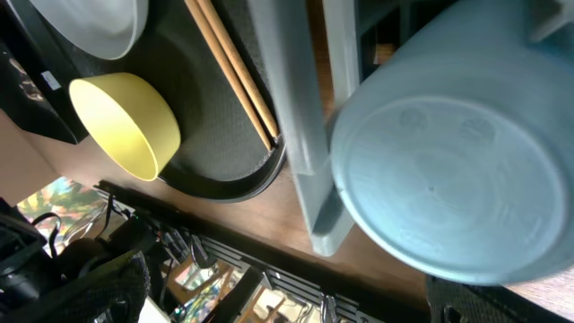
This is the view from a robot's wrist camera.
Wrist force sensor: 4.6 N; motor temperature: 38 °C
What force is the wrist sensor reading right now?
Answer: The wrist force sensor reads 4.6 N.
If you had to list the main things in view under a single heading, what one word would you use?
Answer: Kitchenware
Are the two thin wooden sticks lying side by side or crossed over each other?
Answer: They are lying side by side.
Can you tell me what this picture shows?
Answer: It shows a close view of a large blue-grey cup beside a grey plastic piece, with a yellow cup, a pale grey dish and two thin wooden sticks on a dark tray nearby.
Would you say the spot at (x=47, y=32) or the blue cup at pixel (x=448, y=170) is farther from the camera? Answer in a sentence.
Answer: The farther one is the spot at (x=47, y=32).
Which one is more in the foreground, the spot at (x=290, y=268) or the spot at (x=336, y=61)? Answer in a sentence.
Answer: The spot at (x=336, y=61) sits closer.
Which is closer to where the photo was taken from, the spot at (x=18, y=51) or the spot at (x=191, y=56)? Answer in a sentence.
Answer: That's the spot at (x=191, y=56).
